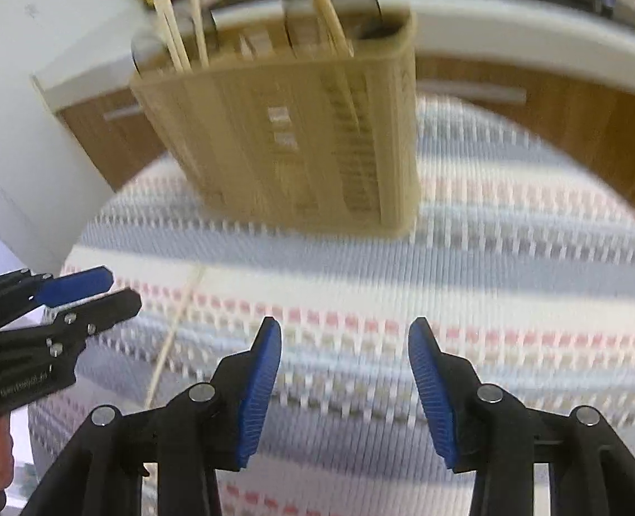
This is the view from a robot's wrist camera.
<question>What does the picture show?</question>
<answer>A gripper with blue-padded jaws faces a tan container holding thin sticks and other items on a striped cloth, with another thin stick lying on the cloth.</answer>
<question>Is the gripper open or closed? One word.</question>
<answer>Open</answer>
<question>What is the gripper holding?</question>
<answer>Nothing</answer>
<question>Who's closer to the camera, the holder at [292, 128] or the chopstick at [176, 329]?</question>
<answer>holder</answer>
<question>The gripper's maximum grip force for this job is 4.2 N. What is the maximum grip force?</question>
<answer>The maximum grip force is 4.2 N.</answer>
